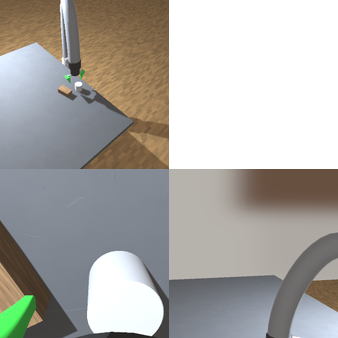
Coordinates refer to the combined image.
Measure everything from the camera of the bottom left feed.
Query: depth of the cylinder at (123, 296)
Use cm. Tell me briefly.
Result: From the lens, the cylinder at (123, 296) is about 13.8 centimetres away.
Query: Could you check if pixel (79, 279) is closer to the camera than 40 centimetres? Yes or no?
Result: yes
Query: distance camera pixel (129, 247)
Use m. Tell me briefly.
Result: The distance from the camera to pixel (129, 247) is 0.179 metres.
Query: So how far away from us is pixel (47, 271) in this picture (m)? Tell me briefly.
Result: Pixel (47, 271) appears at a camera distance of 0.189 metres.
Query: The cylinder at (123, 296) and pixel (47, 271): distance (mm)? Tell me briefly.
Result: Going straight from the cylinder at (123, 296) to pixel (47, 271) covers 72 millimetres.
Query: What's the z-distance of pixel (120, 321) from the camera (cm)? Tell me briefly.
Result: Measured from the camera, pixel (120, 321) is 14.4 centimetres away.
